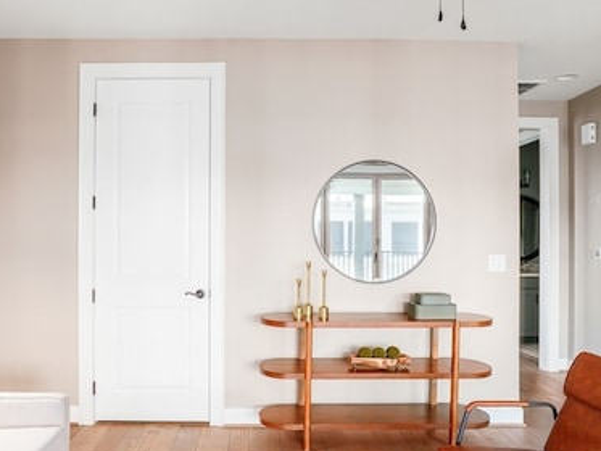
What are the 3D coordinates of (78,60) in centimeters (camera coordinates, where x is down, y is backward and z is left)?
(-113, -327, 152)

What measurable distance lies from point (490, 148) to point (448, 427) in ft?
6.12

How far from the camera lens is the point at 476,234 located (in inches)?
140

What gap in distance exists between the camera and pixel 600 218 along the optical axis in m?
4.63

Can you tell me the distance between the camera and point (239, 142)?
11.0 feet

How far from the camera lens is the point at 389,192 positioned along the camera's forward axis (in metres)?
3.47

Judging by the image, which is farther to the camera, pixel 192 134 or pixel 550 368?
pixel 550 368

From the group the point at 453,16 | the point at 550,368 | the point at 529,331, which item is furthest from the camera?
the point at 529,331

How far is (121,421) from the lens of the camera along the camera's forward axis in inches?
128

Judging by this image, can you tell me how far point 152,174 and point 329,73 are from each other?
1392 mm

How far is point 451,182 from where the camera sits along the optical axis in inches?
139

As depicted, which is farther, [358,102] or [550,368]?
[550,368]

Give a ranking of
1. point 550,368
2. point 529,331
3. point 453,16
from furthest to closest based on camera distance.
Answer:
point 529,331 → point 550,368 → point 453,16

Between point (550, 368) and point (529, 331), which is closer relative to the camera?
point (550, 368)

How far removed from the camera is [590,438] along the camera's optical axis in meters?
2.06

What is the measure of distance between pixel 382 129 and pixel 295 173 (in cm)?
67

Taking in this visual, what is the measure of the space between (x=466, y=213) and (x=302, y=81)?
57.1 inches

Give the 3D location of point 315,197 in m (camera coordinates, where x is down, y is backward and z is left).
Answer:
(-0.19, -3.40, -0.09)

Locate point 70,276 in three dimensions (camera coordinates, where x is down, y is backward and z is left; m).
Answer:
(0.34, -3.21, 1.57)

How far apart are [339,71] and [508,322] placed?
6.84 ft

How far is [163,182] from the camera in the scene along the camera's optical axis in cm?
328

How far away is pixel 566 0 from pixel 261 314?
259cm

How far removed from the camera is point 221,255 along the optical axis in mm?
3297
